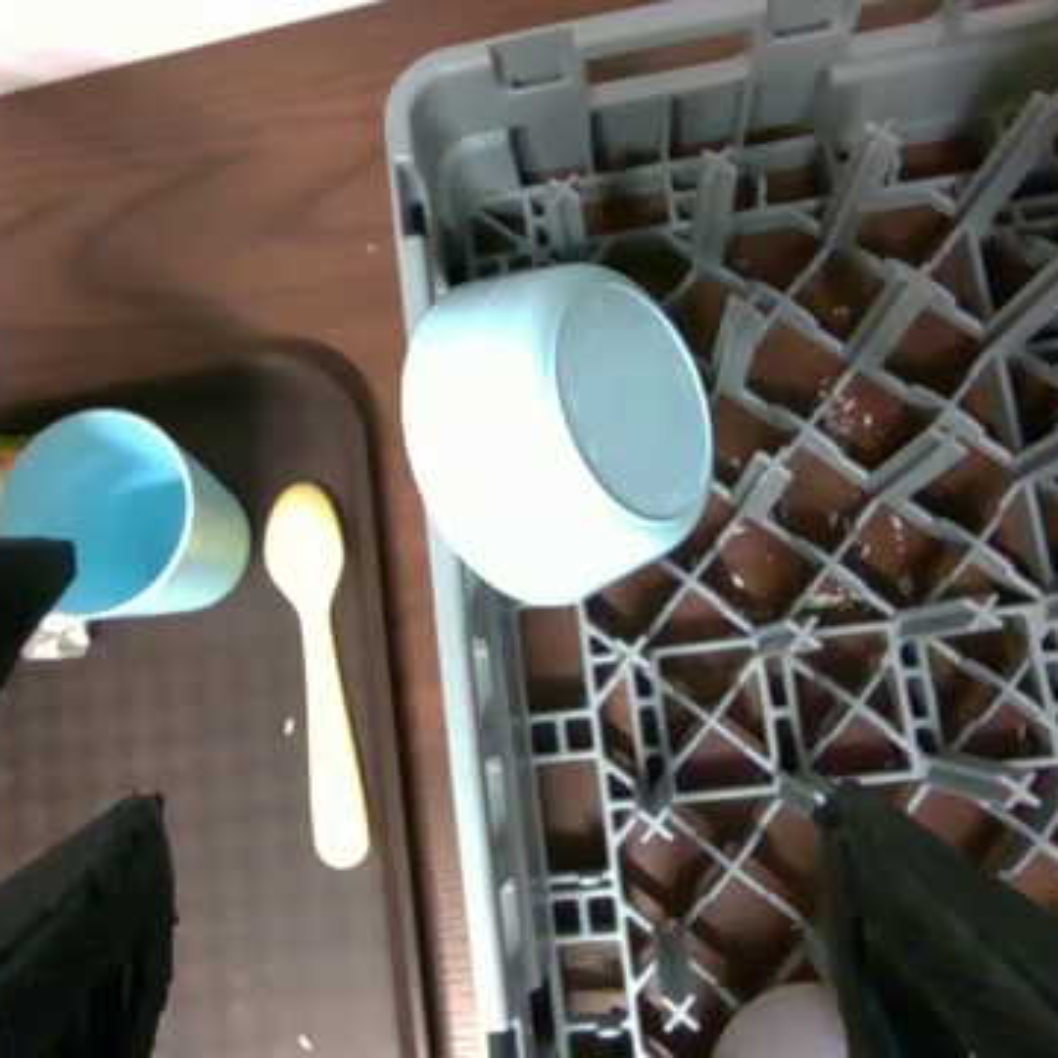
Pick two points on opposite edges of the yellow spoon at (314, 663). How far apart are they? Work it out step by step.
True span ≈ 15.8 cm
Edges: (298, 486), (333, 864)
Span in pixels = √((333 - 298)² + (864 - 486)²) = 380 px
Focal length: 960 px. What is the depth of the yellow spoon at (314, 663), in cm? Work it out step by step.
Distance from the camera = focal length · true span / span in pixels = 960 · 15.8 / 380 = 39.9 cm
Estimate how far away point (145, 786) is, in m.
0.408
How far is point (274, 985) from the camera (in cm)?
38.6
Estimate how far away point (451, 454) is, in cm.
29.5
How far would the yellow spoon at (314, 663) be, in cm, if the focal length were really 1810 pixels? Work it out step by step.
Distance from the camera = focal length · true span / span in pixels = 1810 · 15.8 / 380 = 75.3 cm
